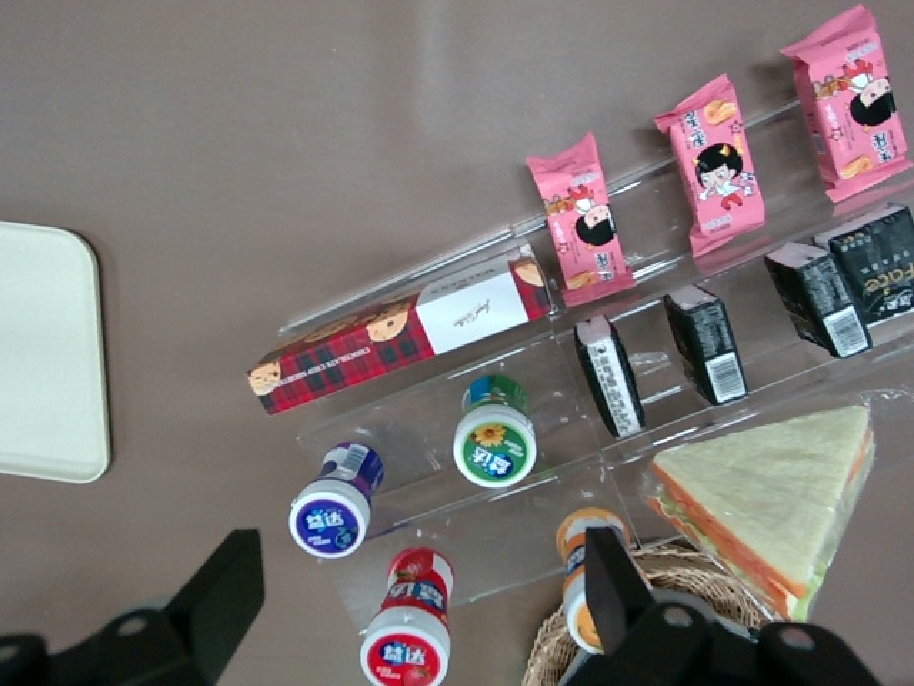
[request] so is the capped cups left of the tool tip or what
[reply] No
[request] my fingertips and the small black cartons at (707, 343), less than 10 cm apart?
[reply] No
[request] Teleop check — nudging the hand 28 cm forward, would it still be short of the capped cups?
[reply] No
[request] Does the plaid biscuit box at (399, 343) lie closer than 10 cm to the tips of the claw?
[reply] No
